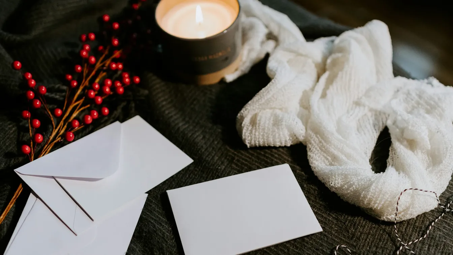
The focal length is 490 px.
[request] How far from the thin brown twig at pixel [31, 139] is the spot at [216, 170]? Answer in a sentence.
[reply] The vector from the spot at [216, 170] to the thin brown twig at pixel [31, 139] has a length of 185 millimeters.
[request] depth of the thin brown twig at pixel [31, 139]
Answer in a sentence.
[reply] From where the picture was taken, the thin brown twig at pixel [31, 139] is about 482 millimeters away.
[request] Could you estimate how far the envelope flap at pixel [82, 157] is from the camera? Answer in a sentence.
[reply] The z-distance from the camera to the envelope flap at pixel [82, 157] is 482 millimeters.
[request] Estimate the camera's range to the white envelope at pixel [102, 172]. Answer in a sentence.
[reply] The white envelope at pixel [102, 172] has a depth from the camera of 468 millimeters.
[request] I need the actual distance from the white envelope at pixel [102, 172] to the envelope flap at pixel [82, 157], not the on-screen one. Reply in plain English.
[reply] Straight-line distance, the white envelope at pixel [102, 172] to the envelope flap at pixel [82, 157]: 31 millimeters.
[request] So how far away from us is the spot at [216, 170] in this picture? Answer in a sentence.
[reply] The distance from the camera to the spot at [216, 170] comes out to 492 millimeters.
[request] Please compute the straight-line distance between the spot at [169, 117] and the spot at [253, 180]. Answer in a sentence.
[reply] Taking depth into account, the spot at [169, 117] and the spot at [253, 180] are 123 millimeters apart.
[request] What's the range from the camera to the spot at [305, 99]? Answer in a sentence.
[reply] The distance from the camera to the spot at [305, 99] is 519 millimeters.
